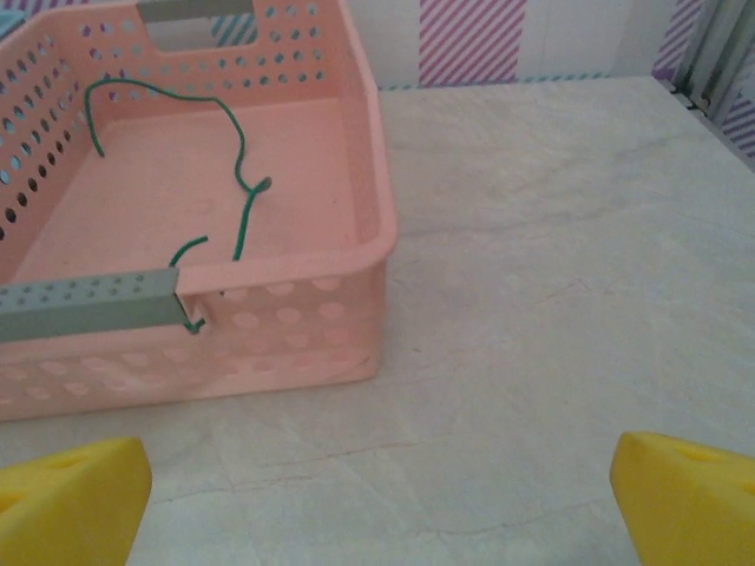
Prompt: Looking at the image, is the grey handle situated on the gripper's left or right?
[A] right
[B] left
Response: [B] left

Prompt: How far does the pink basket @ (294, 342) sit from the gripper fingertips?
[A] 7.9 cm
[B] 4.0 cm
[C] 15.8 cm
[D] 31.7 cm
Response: [A] 7.9 cm

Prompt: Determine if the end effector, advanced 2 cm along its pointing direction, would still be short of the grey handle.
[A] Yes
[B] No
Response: [A] Yes

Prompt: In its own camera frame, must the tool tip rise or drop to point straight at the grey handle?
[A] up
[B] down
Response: [A] up

